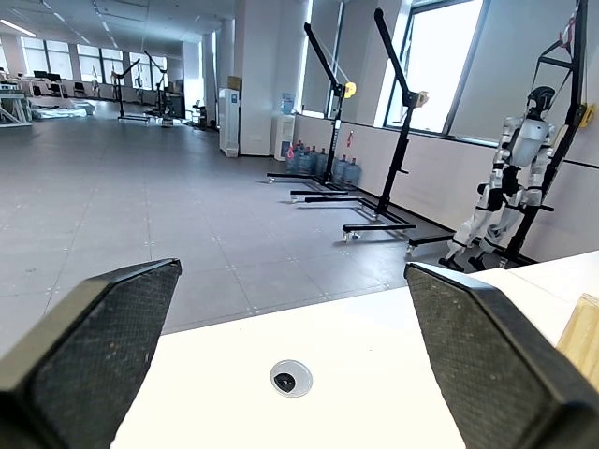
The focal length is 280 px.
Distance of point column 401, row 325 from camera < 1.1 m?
Yes.
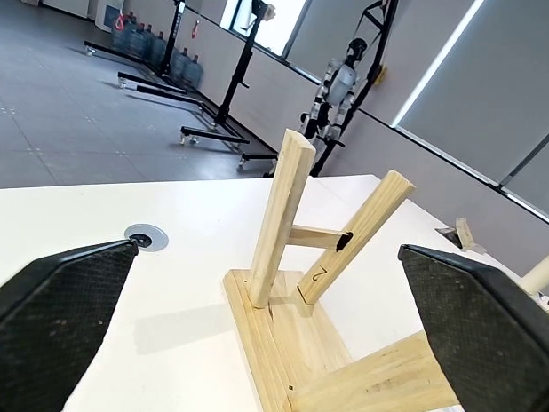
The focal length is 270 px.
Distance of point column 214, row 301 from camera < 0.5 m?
Yes.
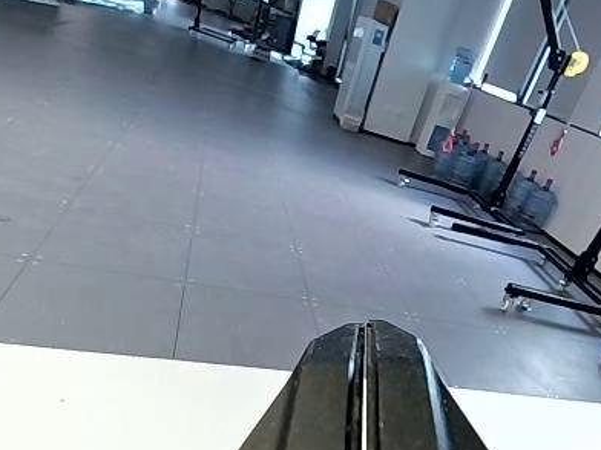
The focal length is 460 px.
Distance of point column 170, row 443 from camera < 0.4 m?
Yes.
